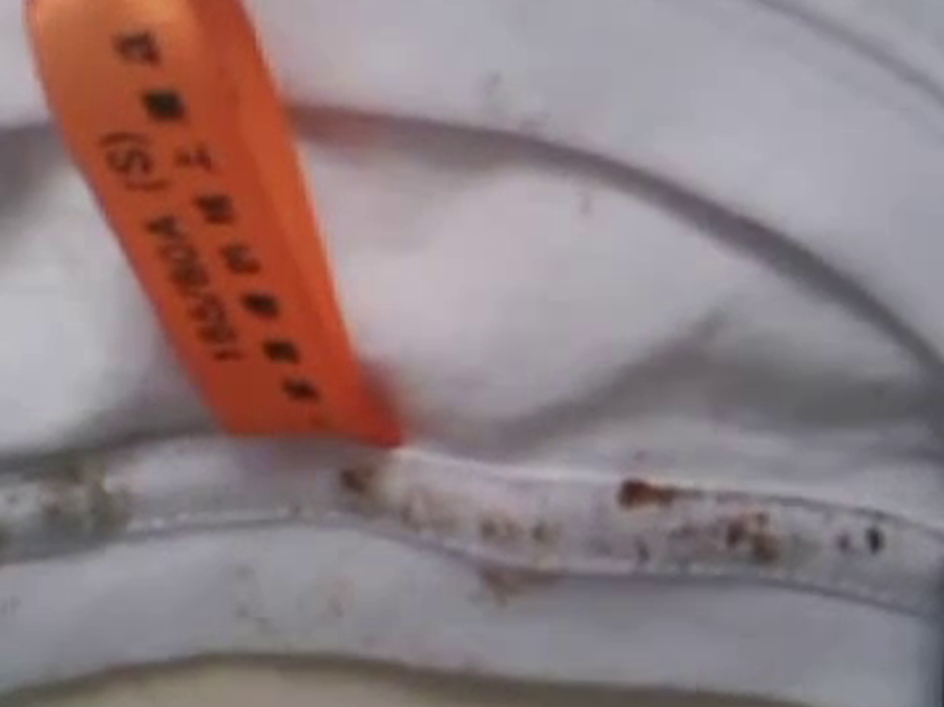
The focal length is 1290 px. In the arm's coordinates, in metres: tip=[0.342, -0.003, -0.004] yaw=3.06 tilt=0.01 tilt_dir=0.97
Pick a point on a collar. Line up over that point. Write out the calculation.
Collar: pixel (520, 510)
Going straight down, the gripper lands at: (455, 547)
Error right in the image ≈ 0.007 m
Error up in the image ≈ 0.005 m
Image right, in the arm's axes = (cos(yaw), sin(yaw)) = (cos(3.06), sin(3.06)) = (-0.997, 0.082)
Image up, in the arm's axes = (-sin(yaw), cos(yaw)) = (-0.082, -0.997)
Move = error right × image right + error up × image up = 0.007 × (-0.997, 0.082) + 0.005 × (-0.082, -0.997) = (-0.007, -0.004) m
Goal = tip + move = (0.342, -0.003) + (-0.007, -0.004) = (0.335, -0.007) m
Distance to move = √((-0.007)² + (-0.004)²) = 0.008 m
Lined up already (within 0.02 m)? 0.008 < 0.02, so yes
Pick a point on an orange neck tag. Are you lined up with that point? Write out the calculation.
Orange neck tag: pixel (204, 191)
Going straight down, the gripper lands at: (455, 547)
Error right in the image ≈ -0.020 m
Error up in the image ≈ 0.040 m
Image right, in the arm's axes = (cos(yaw), sin(yaw)) = (cos(3.06), sin(3.06)) = (-0.997, 0.082)
Image up, in the arm's axes = (-sin(yaw), cos(yaw)) = (-0.082, -0.997)
Move = error right × image right + error up × image up = -0.020 × (-0.997, 0.082) + 0.040 × (-0.082, -0.997) = (0.017, -0.042) m
Goal = tip + move = (0.342, -0.003) + (0.017, -0.042) = (0.359, -0.045) m
Distance to move = √(0.017² + (-0.042)²) = 0.045 m
Lined up (within 0.02 m)? 0.045 ≥ 0.02, so no
